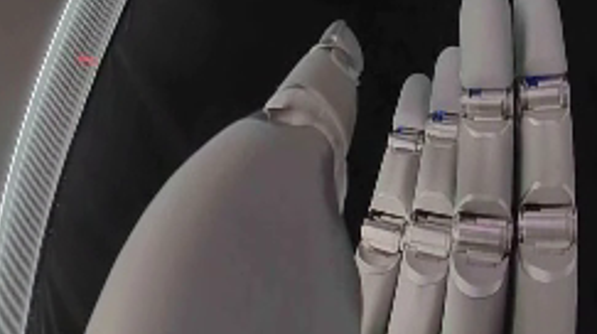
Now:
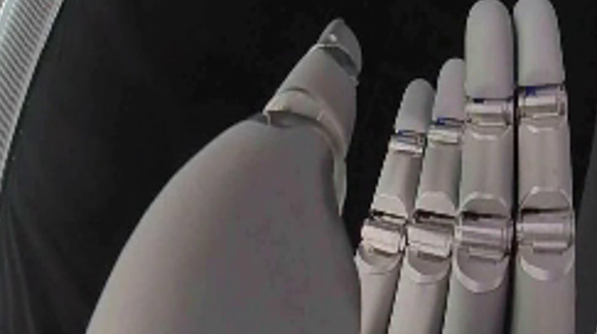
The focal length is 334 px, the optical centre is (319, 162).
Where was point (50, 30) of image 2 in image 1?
[83, 105]
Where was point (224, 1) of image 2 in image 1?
[257, 75]
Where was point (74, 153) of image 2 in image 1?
[113, 230]
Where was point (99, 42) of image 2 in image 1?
[133, 119]
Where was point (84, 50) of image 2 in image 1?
[119, 126]
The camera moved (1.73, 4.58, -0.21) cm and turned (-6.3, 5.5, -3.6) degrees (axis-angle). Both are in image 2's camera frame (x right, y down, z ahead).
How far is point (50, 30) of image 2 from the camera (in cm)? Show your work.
Same point in image 1: (83, 105)
Lens distortion: too large to triangulate
Estimated depth ≈ 96.6 cm
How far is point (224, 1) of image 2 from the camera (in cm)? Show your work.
Same point in image 1: (257, 75)
Lens distortion: too large to triangulate
Estimated depth ≈ 74.1 cm
